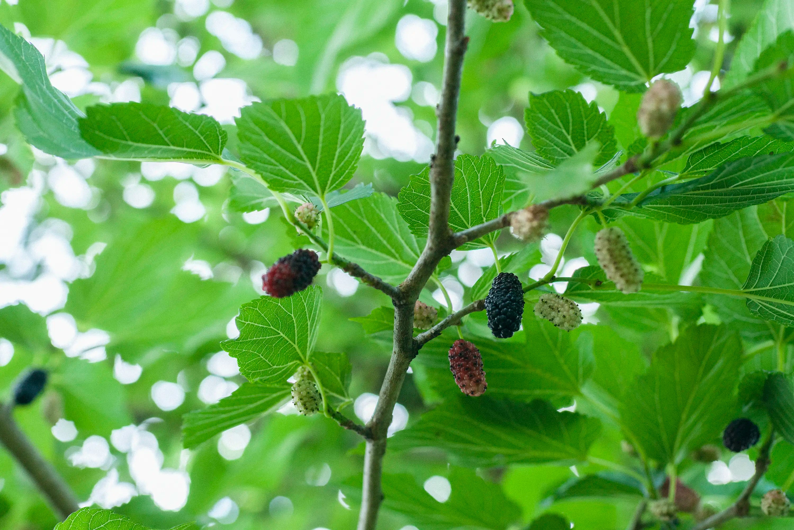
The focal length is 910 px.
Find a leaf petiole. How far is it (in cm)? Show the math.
Position in the image: (564, 246)
Opposite edges: (533, 287), (583, 209)
Size in the image = sqrt((583 - 533)**2 + (287 - 209)**2) = 93 px
True size ~ 3.1 cm
Distance from the camera = focal length * true size / size in the image = 910 * 3.1 / 93 = 30.3 cm
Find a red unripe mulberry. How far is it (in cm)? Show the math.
Position in the image: (291, 273)
Opposite edges: (264, 291), (317, 257)
Size in the image = sqrt((317 - 264)**2 + (291 - 257)**2) = 63 px
True size ~ 2.0 cm
Distance from the camera = focal length * true size / size in the image = 910 * 2.0 / 63 = 28.9 cm
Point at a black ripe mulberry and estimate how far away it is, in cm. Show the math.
Position in the image: (505, 305)
Opposite edges: (502, 338), (507, 272)
Size in the image = sqrt((507 - 502)**2 + (338 - 272)**2) = 66 px
True size ~ 2.2 cm
Distance from the camera = focal length * true size / size in the image = 910 * 2.2 / 66 = 30.3 cm
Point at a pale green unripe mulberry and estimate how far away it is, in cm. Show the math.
Position in the image: (618, 260)
Opposite edges: (602, 230), (634, 291)
Size in the image = sqrt((634 - 602)**2 + (291 - 230)**2) = 69 px
True size ~ 2.2 cm
Distance from the camera = focal length * true size / size in the image = 910 * 2.2 / 69 = 29.0 cm
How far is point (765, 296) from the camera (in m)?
0.321
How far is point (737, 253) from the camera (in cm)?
38.0
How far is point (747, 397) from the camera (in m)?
0.379
